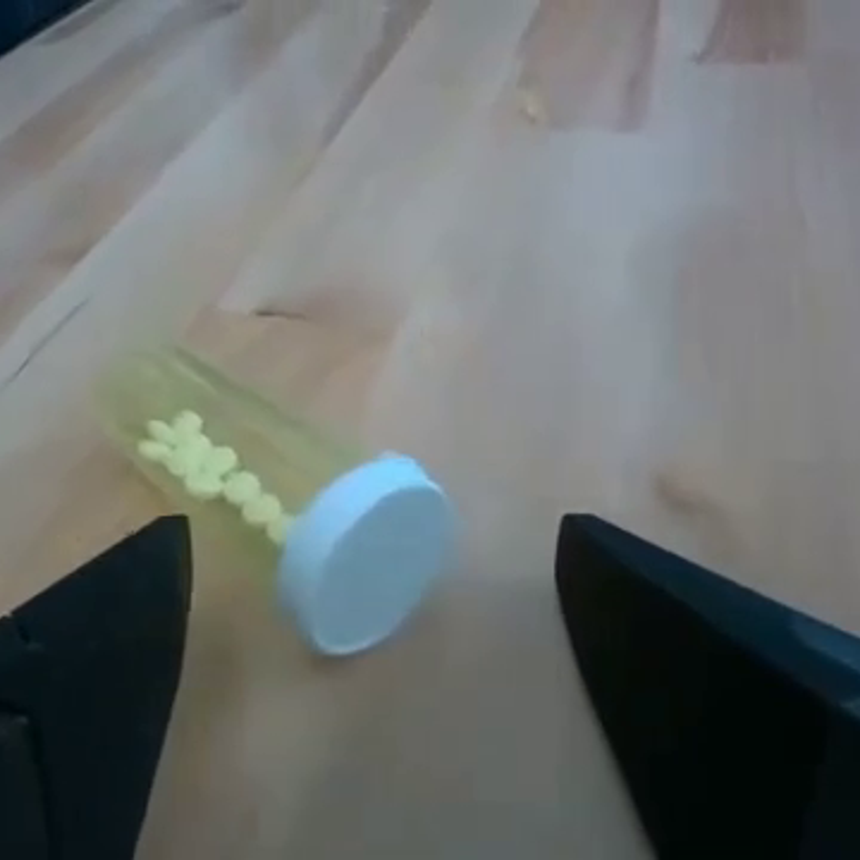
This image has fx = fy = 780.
What's the offset between my fingertips and the white cap, per axis of my own frame? I need it in centimetres.
Answer: 0 to the left, then 1 up, then 1 back
